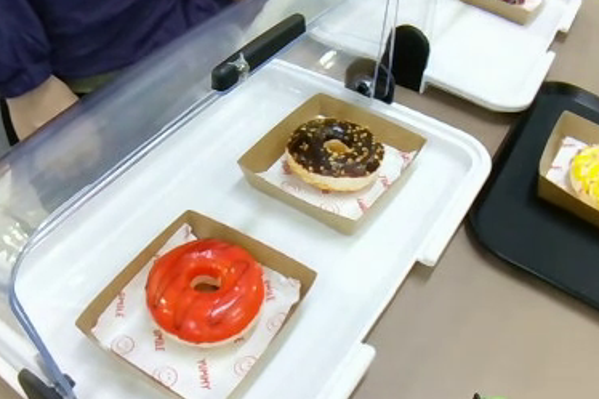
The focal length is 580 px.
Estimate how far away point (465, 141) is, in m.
0.57
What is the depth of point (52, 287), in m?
0.48
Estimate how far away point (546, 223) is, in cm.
53.4
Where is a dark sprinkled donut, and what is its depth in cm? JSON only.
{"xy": [316, 138], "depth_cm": 55.2}
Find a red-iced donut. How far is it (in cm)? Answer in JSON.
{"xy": [205, 287], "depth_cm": 44.7}
